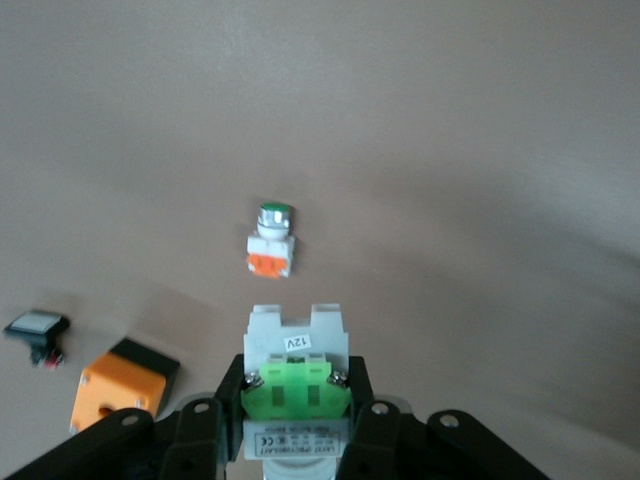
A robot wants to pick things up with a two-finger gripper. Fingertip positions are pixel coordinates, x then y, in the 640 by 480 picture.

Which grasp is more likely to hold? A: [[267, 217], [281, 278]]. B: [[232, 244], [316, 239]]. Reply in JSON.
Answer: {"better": "B", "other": "finger_hits_object"}

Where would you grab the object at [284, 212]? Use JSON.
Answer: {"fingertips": [[244, 231], [306, 241]]}

